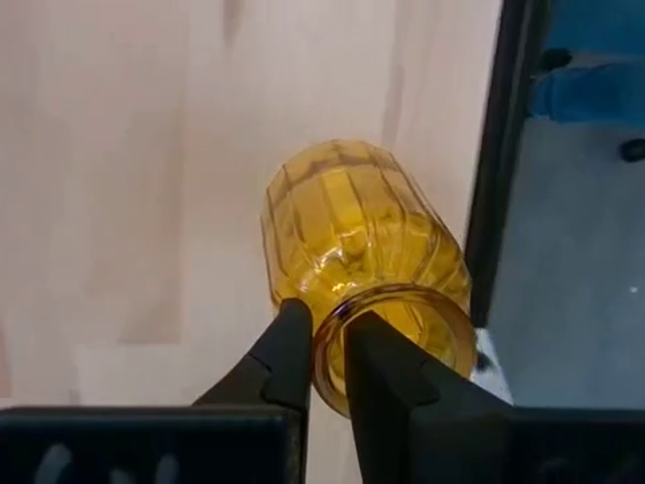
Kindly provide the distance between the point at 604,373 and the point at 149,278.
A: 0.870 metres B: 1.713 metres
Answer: B
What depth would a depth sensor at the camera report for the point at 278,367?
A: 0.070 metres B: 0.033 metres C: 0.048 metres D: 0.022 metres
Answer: A
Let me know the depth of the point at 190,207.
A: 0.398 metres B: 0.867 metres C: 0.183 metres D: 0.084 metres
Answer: C
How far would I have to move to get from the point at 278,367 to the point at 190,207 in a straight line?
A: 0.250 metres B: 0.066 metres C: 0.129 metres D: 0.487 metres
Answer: C
